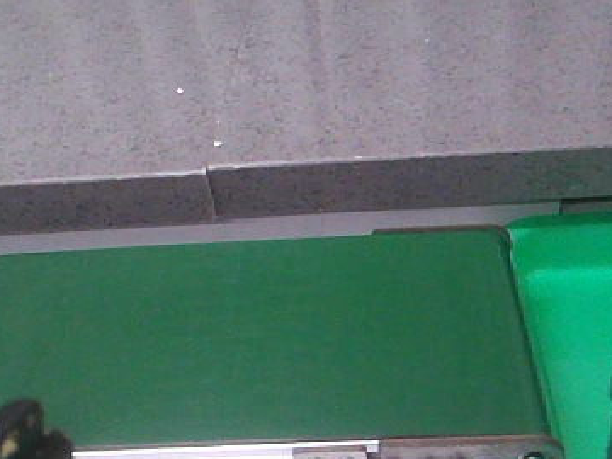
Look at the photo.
Looking at this photo, is the spot at (189, 364) or the spot at (130, 160) farther from where the picture was taken?
(a) the spot at (189, 364)
(b) the spot at (130, 160)
(b)
How far away from the viewer does the spot at (342, 371) sit?
(a) 33.7 inches
(b) 3.8 inches
(c) 16.3 inches
(d) 7.9 inches
(c)
Is the spot at (507, 349) farther from the camera than the spot at (167, 56), or is it the other way around?
(a) the spot at (507, 349)
(b) the spot at (167, 56)
(b)
How far away does the spot at (106, 213) sit from the point where this was shot?
(a) 21.6 inches
(b) 39.1 inches
(a)
